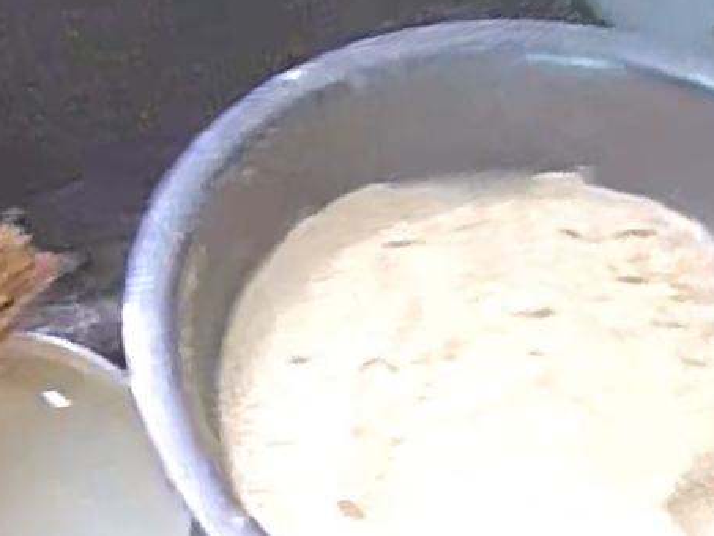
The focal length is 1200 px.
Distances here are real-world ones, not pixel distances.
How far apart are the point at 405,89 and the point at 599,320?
218mm

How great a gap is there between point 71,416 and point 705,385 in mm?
441

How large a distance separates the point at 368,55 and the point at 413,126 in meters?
0.069

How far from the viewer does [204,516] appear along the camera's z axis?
62.7 cm

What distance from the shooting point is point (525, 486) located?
31.60 inches

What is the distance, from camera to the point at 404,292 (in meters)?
0.872

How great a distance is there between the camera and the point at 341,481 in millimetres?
796

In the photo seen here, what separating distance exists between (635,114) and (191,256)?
0.406 meters

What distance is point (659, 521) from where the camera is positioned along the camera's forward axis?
79.2cm

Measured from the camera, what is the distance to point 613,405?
837mm

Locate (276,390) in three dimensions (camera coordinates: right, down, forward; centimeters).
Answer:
(-5.6, 8.3, 81.3)

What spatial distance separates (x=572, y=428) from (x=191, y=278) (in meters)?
0.279

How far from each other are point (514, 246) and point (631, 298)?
90 millimetres

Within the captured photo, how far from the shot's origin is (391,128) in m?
0.918

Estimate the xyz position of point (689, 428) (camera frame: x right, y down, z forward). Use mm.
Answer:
(223, 108, 845)

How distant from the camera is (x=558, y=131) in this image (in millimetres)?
970

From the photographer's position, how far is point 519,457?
0.814 m

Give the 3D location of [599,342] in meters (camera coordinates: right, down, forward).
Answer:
(0.168, 0.052, 0.867)
